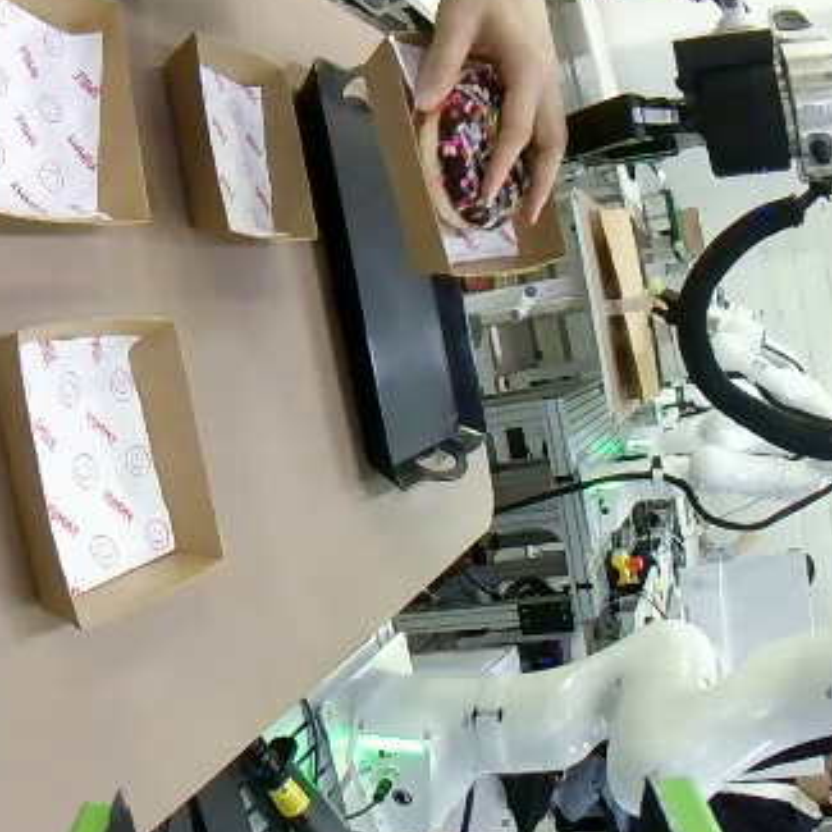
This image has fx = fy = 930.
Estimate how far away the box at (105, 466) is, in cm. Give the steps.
True size ≈ 15.6 cm
Opposite edges: (77, 324), (135, 610)
Apparent size = √((135 - 77)² + (610 - 324)²) = 292 px
Distance from the camera = focal length × true size / apparent size = 930 × 15.6 / 292 = 49.7 cm
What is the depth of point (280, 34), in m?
0.723
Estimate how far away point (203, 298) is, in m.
0.590
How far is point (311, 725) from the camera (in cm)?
91.8
